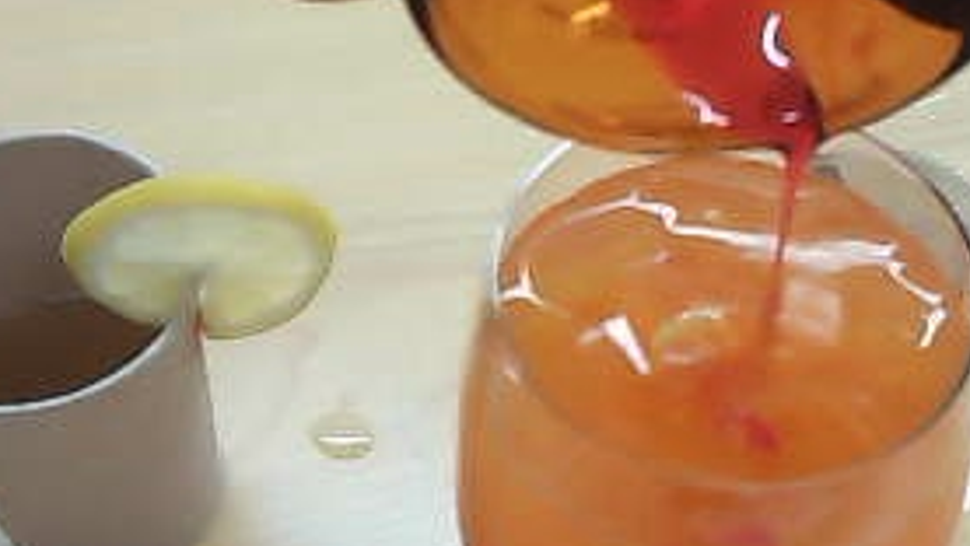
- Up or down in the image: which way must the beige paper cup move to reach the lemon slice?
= up
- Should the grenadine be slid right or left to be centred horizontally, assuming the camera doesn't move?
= left
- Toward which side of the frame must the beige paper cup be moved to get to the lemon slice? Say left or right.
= right
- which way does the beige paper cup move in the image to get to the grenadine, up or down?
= up
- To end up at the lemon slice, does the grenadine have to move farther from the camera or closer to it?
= farther
